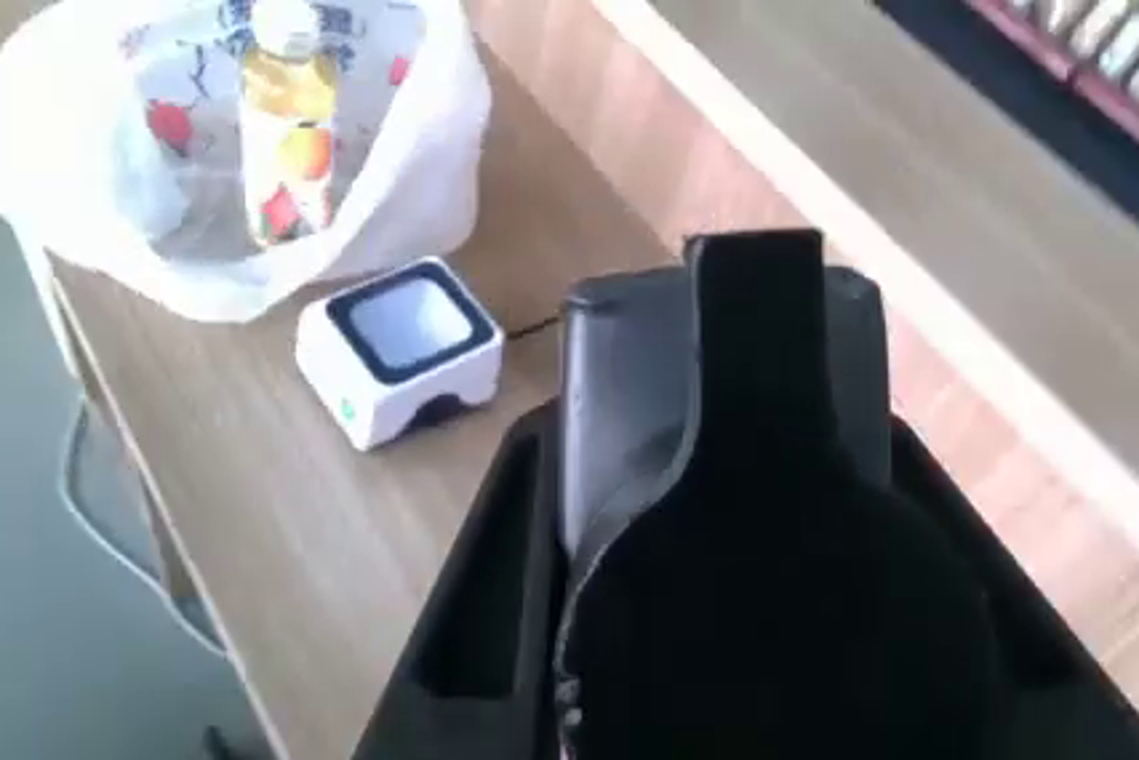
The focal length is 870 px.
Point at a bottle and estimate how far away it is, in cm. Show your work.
Location: (289, 102)
Edge pixels: (241, 124), (332, 124)
Size in the image = 332 - 241 = 91 px
Real size ≈ 6.1 cm
Distance = focal length * real size / size in the image = 870 * 6.1 / 91 = 58.3 cm
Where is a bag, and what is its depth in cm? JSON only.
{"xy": [105, 164], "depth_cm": 60.7}
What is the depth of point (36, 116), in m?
0.55
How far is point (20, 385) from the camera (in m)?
1.36
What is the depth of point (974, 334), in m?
0.40
